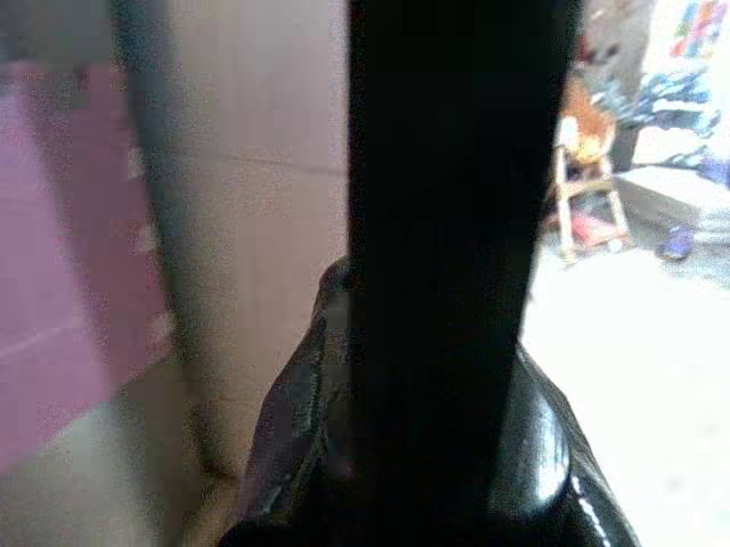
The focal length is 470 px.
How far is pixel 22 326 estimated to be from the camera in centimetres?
52.2

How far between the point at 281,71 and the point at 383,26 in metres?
0.569

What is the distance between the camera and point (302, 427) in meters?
0.060

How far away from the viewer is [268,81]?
1.879 feet

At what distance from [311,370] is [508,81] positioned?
0.044m

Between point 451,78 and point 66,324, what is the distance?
0.651 m

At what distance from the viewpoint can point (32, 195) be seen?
513 mm

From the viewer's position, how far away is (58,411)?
576 mm

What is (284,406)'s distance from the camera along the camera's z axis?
6.4cm

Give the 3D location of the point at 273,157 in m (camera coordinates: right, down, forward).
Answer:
(-0.125, -0.156, 0.614)

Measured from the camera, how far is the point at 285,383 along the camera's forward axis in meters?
0.067

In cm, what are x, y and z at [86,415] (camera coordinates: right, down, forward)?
(-37.4, 18.6, 61.5)

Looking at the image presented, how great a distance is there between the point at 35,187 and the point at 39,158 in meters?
0.032

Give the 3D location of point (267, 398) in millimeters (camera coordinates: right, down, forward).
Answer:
(-15, 18, 68)

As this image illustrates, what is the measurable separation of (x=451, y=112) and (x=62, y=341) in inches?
25.75

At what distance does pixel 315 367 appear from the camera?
0.218 ft

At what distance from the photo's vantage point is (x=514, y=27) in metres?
0.045
